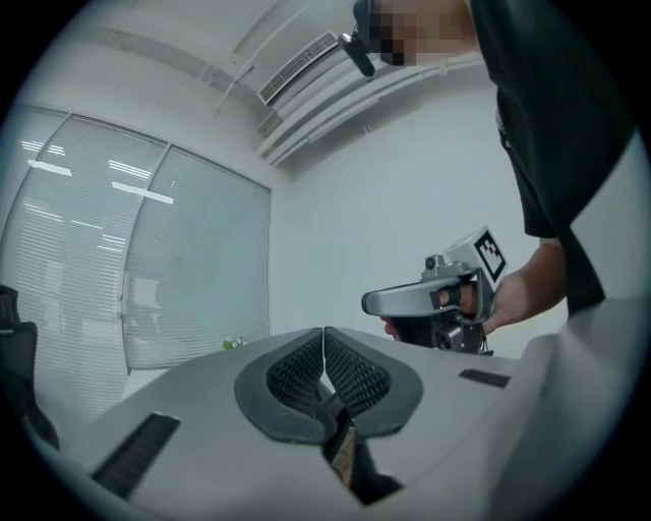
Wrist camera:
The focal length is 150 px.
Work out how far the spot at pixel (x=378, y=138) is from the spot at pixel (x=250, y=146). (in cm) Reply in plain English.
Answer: About 135.4 centimetres.
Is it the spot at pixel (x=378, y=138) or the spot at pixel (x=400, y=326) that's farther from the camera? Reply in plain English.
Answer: Farther: the spot at pixel (x=378, y=138)
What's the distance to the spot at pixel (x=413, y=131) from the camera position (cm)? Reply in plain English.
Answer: Depth: 100.0 centimetres.
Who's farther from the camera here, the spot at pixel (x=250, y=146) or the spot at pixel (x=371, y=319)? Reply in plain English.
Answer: The spot at pixel (x=250, y=146) is the farther one.
